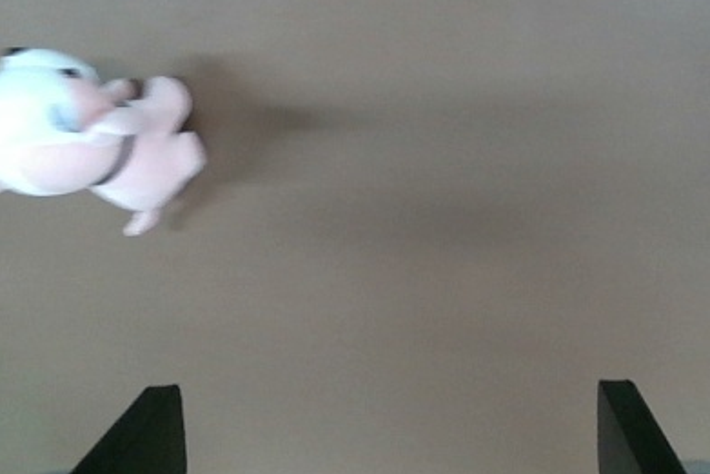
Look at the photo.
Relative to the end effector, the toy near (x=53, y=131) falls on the left.
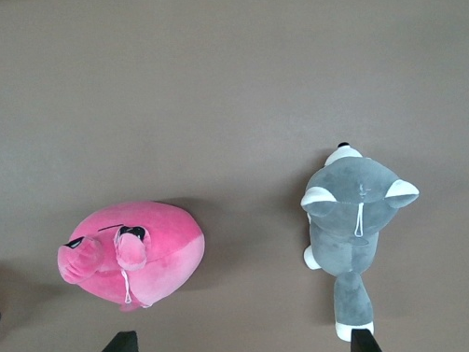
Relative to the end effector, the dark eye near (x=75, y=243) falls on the left.
